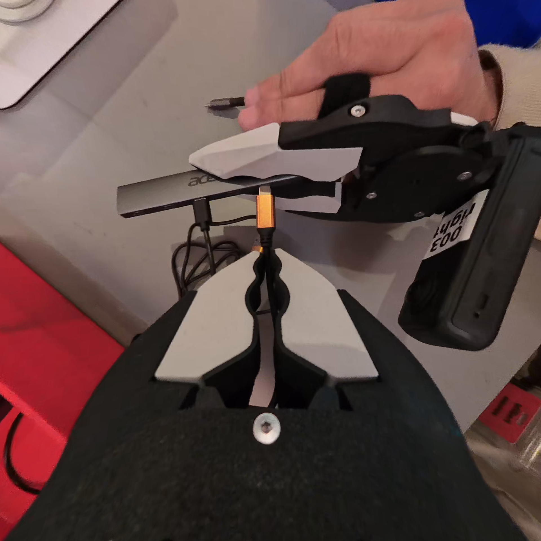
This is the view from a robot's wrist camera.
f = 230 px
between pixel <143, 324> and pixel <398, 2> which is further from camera Pixel <143, 324>
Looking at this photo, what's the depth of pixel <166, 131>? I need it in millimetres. Roughly 224 mm
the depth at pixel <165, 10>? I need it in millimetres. Roughly 229 mm
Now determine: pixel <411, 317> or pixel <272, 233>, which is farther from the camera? Pixel <272, 233>
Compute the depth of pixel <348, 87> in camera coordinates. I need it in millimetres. Roughly 106 mm
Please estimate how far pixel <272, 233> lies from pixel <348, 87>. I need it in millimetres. Roughly 80 mm
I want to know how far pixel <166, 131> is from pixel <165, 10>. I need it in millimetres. Roughly 125 mm
